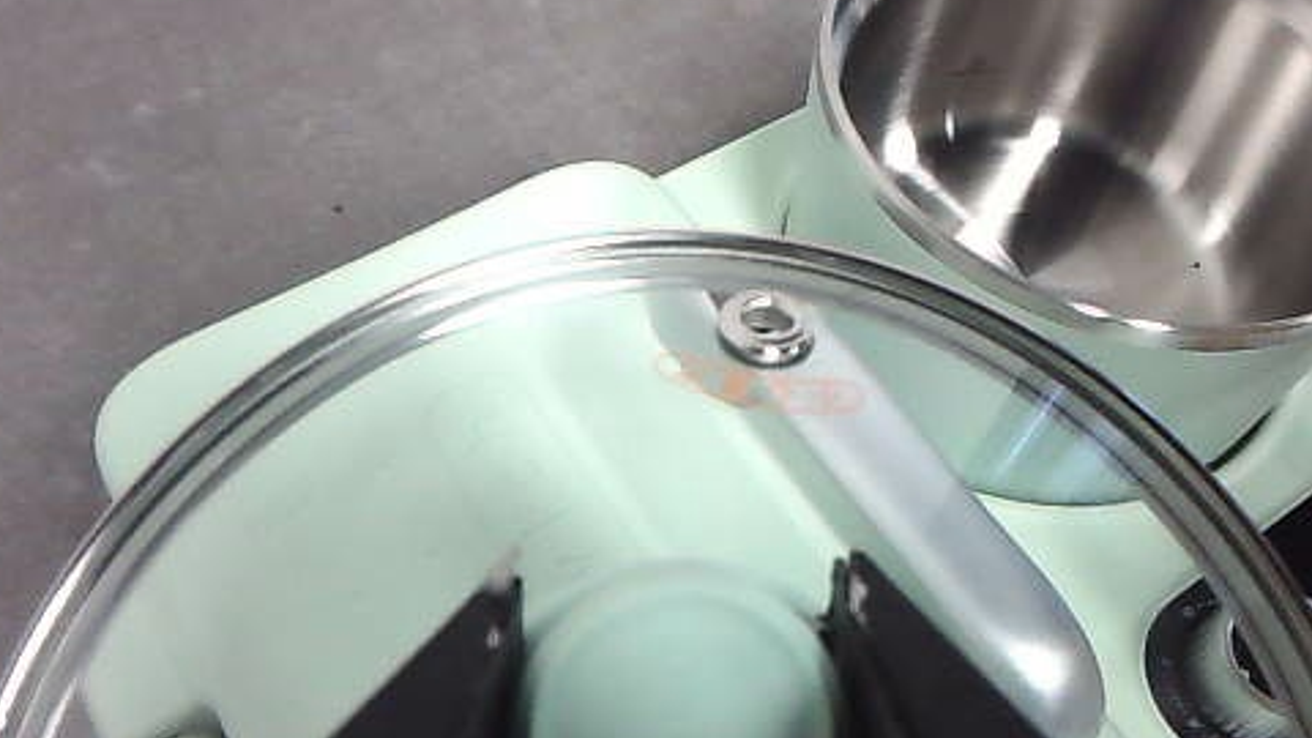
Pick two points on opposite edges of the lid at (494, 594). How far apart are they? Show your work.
Actual size: about 15.5 cm
Opposite edges: (50, 594), (1294, 594)
Apparent size = 1294 - 50 = 1244 px
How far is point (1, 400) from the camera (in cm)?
40.1
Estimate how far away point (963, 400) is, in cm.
32.2
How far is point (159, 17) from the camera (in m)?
0.499
